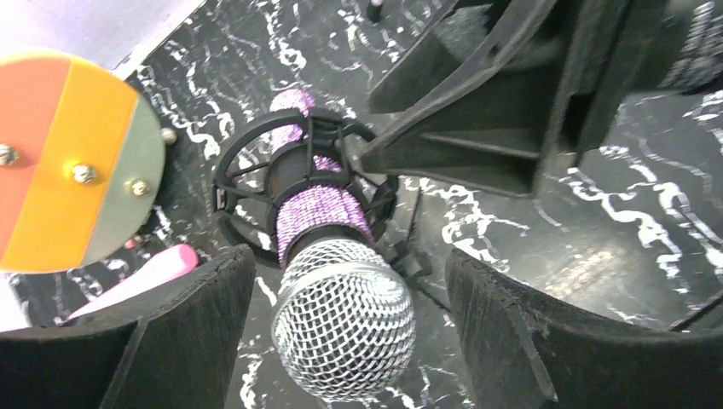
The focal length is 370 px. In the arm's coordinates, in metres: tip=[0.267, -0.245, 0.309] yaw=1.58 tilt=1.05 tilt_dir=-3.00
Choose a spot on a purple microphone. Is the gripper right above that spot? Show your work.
Purple microphone: pixel (342, 325)
Going straight down, the gripper lands at: (408, 260)
Gap right in the picture ≈ 0.003 m
Gap up in the picture ≈ -0.025 m
Picture right, in the arm's axes = (cos(yaw), sin(yaw)) = (cos(1.58), sin(1.58)) = (-0.009, 1.000)
Picture up, in the arm's axes = (-sin(yaw), cos(yaw)) = (-1.000, -0.009)
Move = gap right × picture right + gap up × picture up = 0.003 × (-0.009, 1.000) + (-0.025) × (-1.000, -0.009) = (0.025, 0.003) m
New position = tip + move = (0.267, -0.245) + (0.025, 0.003) = (0.292, -0.242) m
Distance to move = √(0.025² + 0.003²) = 0.025 m
Lined up (within 0.02 m)? 0.025 ≥ 0.02, so no
